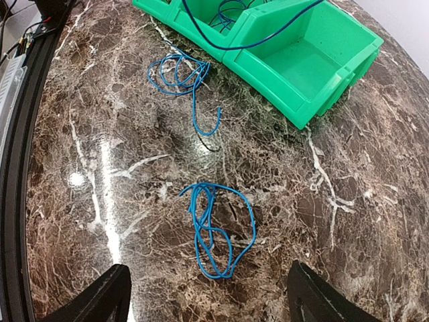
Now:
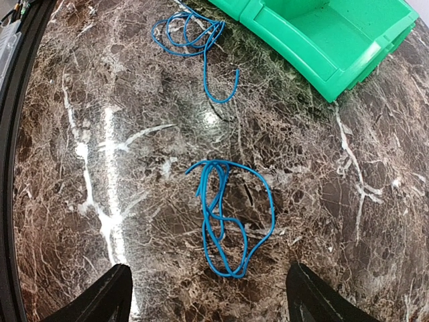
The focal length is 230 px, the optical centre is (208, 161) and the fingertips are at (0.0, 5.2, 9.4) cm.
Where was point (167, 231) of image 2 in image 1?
[165, 244]
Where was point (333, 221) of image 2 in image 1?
[308, 231]
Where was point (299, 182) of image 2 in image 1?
[276, 199]
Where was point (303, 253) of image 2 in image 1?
[283, 259]
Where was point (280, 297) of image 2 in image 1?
[265, 298]
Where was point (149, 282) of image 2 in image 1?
[150, 287]
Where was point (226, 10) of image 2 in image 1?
[210, 52]
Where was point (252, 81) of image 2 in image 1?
[234, 115]
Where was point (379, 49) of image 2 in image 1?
[340, 79]
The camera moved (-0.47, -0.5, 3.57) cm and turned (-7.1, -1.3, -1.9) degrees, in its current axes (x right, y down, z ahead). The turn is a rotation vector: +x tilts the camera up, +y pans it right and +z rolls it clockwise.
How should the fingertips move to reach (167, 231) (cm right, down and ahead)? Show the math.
Same point in image 1: (165, 244)
Lens distortion: too large to triangulate
Estimated depth ≈ 16.5 cm
Right of the camera ≈ -3.1 cm
Down from the camera ≈ 5.2 cm
From the fingertips = (right, down, depth) − fingertips = (-3.1, 5.2, 16.5) − (0.0, 5.2, 9.4) = (-3.1, 0.0, 7.1) cm
Between the fingers? no
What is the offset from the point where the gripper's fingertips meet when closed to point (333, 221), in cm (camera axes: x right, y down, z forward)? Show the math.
Same point in image 1: (308, 231)
Lens distortion: too large to triangulate
Estimated depth ≈ 16.4 cm
Right of the camera ≈ 10.2 cm
Down from the camera ≈ 4.9 cm
From the fingertips = (right, down, depth) − fingertips = (10.2, 4.9, 16.4) − (0.0, 5.2, 9.4) = (10.2, -0.3, 7.0) cm
Between the fingers? no
